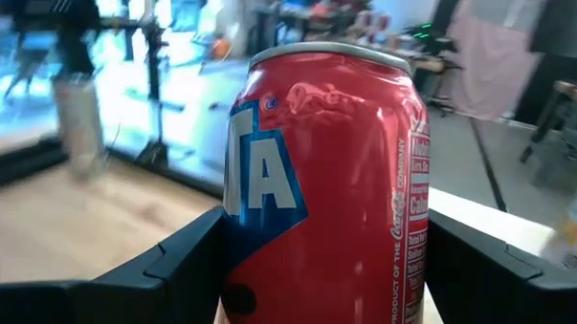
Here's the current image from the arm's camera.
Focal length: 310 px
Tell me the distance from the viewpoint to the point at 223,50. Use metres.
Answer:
5.2 m
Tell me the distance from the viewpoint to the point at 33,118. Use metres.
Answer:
2.4 m
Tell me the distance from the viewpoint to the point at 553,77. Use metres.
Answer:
3.6 m
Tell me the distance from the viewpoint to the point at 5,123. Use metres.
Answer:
2.3 m
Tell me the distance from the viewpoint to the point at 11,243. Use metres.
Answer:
0.4 m
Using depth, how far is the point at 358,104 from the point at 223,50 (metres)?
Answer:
5.5 m
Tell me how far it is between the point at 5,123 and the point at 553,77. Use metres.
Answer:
5.4 m
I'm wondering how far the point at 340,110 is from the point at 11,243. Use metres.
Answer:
0.5 m
